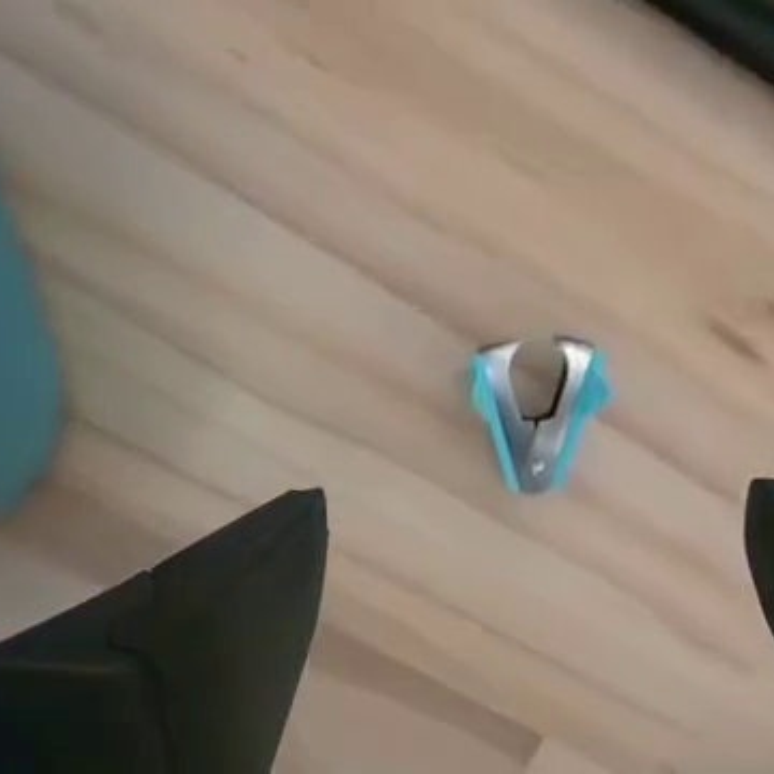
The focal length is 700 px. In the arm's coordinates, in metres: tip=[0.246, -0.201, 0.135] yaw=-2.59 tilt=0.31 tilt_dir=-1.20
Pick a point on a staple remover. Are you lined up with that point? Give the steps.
Staple remover: pixel (547, 422)
Where the gripper would land: (484, 422)
Error right in the image ≈ 0.022 m
Error up in the image ≈ 0.001 m
Image right, in the arm's axes = (cos(yaw), sin(yaw)) = (cos(-2.59), sin(-2.59)) = (-0.852, -0.524)
Image up, in the arm's axes = (-sin(yaw), cos(yaw)) = (0.524, -0.852)
Move = error right · image right + error up · image up = 0.022 · (-0.852, -0.524) + 0.001 · (0.524, -0.852) = (-0.018, -0.012) m
Goal = tip + move = (0.246, -0.201) + (-0.018, -0.012) = (0.228, -0.213) m
Length of the move = √((-0.018)² + (-0.012)²) = 0.022 m
Lined up (within 0.02 m)? 0.022 ≥ 0.02, so no
